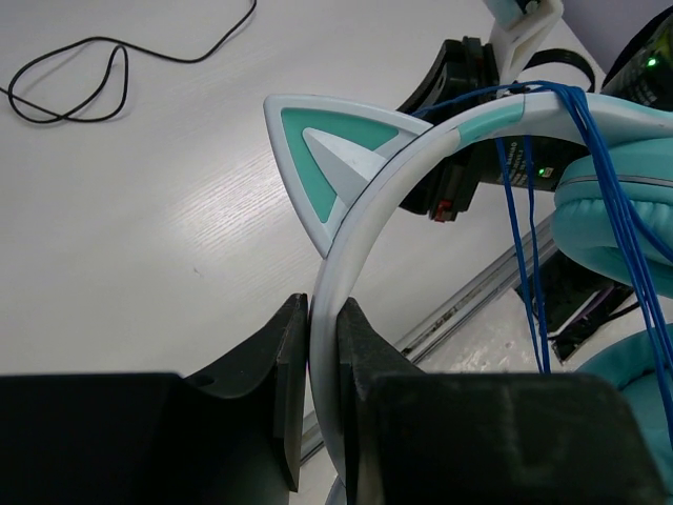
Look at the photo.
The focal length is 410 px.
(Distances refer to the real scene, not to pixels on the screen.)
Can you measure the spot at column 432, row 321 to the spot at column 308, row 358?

Best guess: 37.4 centimeters.

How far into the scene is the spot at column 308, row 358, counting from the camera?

The camera is 12.4 centimeters from the spot at column 308, row 358.

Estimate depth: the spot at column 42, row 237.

About 40.0 centimeters.

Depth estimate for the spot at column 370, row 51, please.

Somewhere near 53.9 centimeters.

